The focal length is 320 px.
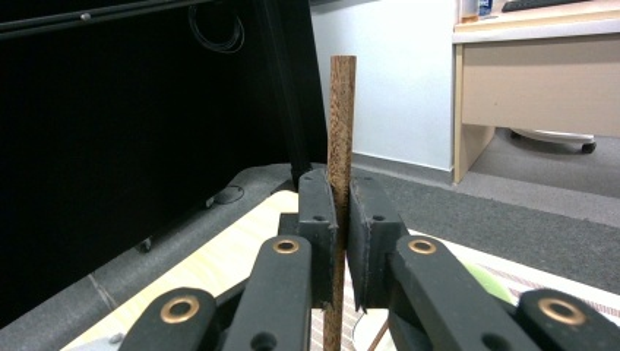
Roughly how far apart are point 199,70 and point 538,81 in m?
1.365

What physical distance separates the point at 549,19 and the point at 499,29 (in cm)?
14.2

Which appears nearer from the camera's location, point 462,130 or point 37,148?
point 37,148

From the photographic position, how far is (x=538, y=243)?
1.156 metres

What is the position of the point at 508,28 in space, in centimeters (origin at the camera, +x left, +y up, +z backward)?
(-70.6, 52.1, -111.9)

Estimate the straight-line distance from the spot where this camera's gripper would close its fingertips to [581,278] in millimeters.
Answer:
1281

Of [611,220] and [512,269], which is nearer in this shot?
[512,269]

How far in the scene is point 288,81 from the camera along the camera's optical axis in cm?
150.1

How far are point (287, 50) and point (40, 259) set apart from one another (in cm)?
129.4

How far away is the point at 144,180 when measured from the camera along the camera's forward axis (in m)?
1.385

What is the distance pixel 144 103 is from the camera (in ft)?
4.223

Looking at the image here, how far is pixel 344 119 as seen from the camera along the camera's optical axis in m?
0.090

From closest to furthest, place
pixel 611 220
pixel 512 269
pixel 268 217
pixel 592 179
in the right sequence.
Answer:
pixel 512 269
pixel 268 217
pixel 611 220
pixel 592 179

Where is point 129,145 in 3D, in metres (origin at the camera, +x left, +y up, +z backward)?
(0.737, 0.122, -1.296)

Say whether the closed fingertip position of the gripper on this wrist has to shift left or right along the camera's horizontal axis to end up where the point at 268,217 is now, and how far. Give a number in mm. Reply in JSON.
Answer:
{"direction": "left", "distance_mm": 88}

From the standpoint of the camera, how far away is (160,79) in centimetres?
130.9

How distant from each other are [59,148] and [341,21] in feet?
4.268

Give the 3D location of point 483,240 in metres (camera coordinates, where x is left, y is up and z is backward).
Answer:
(-0.670, -0.252, -1.217)

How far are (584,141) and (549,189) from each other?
40.2 cm

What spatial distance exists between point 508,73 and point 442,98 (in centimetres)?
26.7

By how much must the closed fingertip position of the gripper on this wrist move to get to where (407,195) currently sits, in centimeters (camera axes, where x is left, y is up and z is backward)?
(-47.3, -9.2, -145.0)

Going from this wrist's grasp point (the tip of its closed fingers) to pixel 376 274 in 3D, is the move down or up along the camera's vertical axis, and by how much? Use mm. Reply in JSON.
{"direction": "down", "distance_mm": 19}

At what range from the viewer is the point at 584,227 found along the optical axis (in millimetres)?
1174

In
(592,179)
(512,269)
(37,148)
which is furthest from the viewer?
(592,179)

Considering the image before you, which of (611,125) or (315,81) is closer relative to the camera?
(611,125)

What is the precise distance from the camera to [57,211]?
1.170 meters

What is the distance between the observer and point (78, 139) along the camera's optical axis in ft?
3.774
